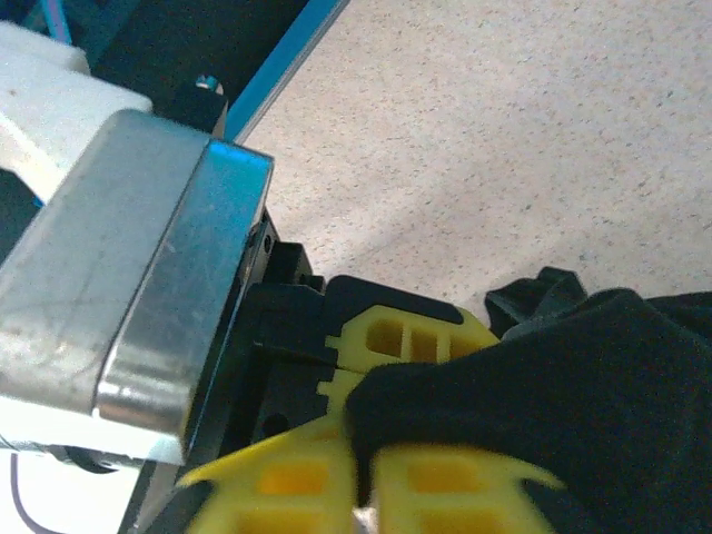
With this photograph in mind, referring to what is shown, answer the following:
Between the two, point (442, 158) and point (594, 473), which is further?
point (442, 158)

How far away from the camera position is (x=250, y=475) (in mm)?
65

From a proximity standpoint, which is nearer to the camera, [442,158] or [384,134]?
[442,158]

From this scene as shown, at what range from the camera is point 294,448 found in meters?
0.073

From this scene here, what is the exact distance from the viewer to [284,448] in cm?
7.3

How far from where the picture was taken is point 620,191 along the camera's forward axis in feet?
1.135

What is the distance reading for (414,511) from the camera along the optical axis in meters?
0.057

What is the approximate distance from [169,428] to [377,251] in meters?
0.367

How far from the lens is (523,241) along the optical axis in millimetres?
370

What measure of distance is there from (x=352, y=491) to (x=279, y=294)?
2.55 inches

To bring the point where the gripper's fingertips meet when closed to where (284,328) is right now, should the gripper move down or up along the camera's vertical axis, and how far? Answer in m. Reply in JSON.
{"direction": "up", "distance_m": 0.020}

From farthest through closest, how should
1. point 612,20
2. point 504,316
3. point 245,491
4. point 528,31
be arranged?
point 528,31
point 612,20
point 504,316
point 245,491

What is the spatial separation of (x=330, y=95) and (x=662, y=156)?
1.217ft

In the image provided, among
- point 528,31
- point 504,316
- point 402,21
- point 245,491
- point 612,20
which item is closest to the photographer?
point 245,491

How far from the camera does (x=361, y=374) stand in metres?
0.108

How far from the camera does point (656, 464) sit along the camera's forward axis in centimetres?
7.9

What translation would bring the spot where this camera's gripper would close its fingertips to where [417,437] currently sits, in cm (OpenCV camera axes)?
(0.9, -0.6, -1.8)

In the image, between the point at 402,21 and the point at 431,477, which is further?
the point at 402,21

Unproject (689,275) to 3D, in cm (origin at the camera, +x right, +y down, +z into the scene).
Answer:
(23.5, 0.3, 30.5)

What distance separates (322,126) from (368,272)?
0.708 feet

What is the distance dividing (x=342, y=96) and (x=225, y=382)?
502 millimetres

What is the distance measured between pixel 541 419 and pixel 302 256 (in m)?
0.097

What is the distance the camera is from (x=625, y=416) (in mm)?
82

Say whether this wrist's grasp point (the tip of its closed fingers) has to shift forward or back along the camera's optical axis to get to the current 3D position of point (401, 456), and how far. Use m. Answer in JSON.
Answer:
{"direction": "back", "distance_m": 0.023}

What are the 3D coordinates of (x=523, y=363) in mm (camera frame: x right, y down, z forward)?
(32, 18, 83)

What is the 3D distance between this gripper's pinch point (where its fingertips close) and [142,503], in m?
0.055

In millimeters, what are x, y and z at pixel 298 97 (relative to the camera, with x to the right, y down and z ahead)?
(-79, -233, 581)
